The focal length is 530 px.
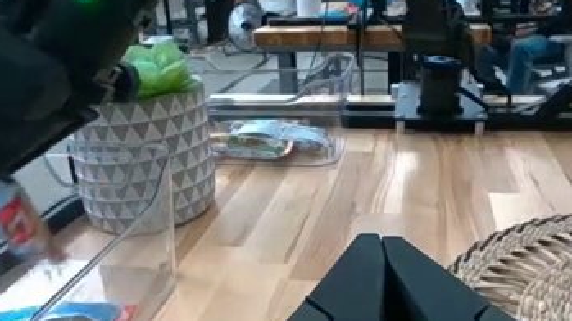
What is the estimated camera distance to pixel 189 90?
0.501 metres

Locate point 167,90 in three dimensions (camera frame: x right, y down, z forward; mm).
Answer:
(-104, -62, 490)

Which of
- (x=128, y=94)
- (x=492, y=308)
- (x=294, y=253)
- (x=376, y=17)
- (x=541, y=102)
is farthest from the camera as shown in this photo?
(x=376, y=17)

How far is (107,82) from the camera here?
1.119 feet

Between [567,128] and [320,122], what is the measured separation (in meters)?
0.349

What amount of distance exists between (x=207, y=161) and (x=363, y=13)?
1484 mm

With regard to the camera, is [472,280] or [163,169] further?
[163,169]

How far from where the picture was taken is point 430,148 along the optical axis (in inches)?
26.45

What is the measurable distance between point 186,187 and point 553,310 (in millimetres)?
337

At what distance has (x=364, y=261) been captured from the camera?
0.292 feet

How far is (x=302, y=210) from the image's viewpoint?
534 millimetres

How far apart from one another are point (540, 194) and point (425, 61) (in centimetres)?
26.9

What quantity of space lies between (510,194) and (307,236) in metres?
0.221

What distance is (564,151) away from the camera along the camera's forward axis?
2.050ft

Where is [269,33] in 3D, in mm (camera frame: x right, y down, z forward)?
(-53, -448, 1900)

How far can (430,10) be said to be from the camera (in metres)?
0.644

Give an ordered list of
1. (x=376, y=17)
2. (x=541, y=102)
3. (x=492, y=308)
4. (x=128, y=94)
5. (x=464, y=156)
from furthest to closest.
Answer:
1. (x=376, y=17)
2. (x=541, y=102)
3. (x=464, y=156)
4. (x=128, y=94)
5. (x=492, y=308)

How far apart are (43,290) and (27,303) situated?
17 mm

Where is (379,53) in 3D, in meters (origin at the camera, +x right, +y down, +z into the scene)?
(0.343, -0.390, 1.917)

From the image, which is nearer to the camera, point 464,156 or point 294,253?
point 294,253

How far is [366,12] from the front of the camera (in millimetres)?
1959

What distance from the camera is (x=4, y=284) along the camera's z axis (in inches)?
17.69

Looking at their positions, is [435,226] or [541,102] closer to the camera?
[435,226]
